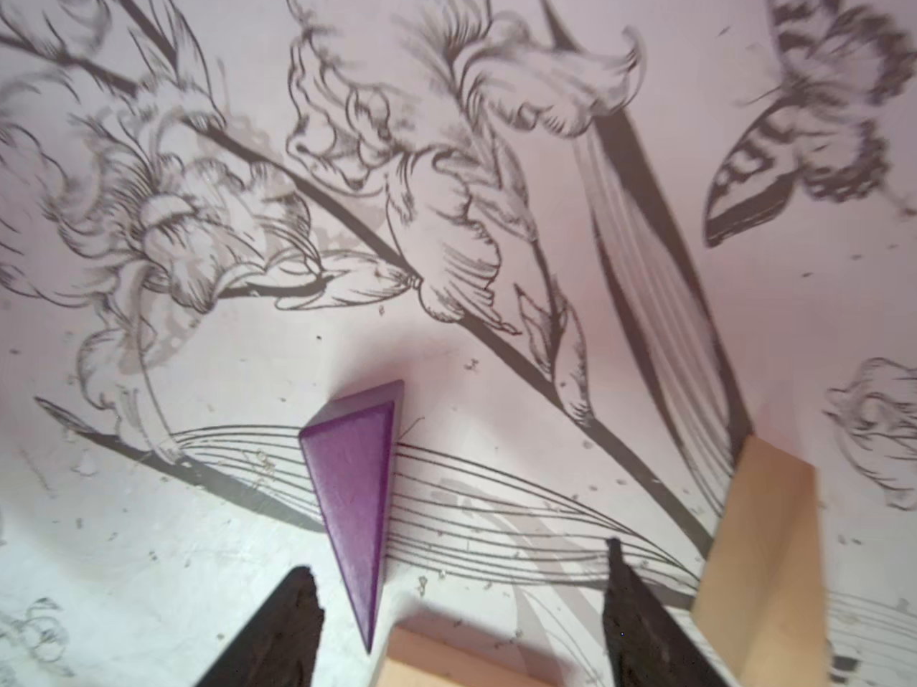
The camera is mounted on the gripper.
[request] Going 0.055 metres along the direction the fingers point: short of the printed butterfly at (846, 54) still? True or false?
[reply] True
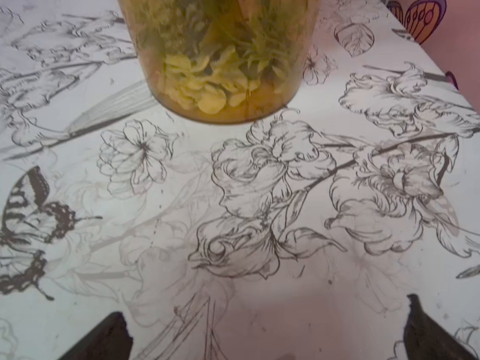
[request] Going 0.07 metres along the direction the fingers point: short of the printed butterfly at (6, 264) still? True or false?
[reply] False
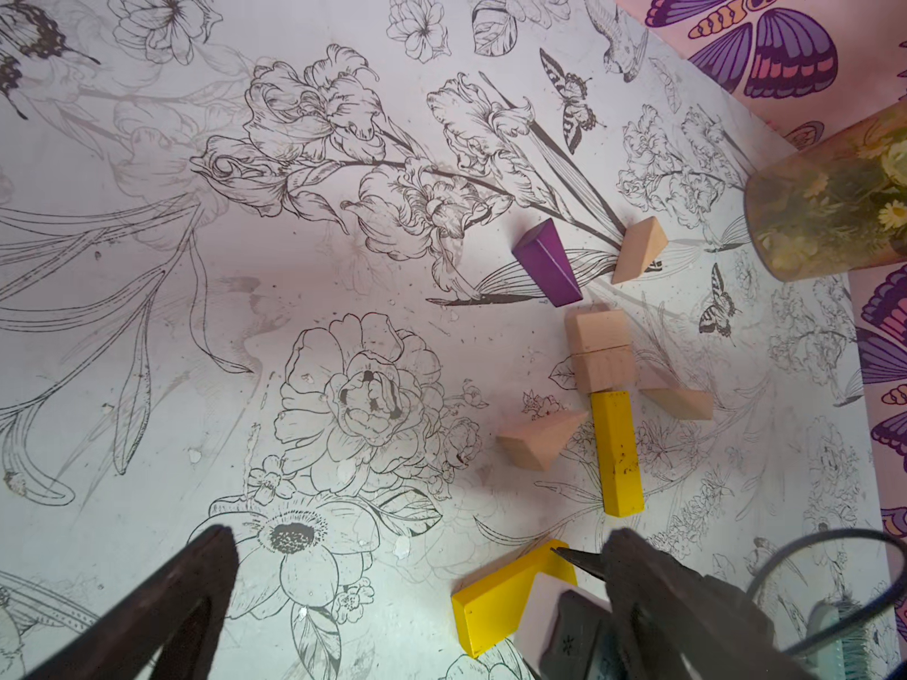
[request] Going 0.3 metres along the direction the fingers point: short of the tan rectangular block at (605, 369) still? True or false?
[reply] False
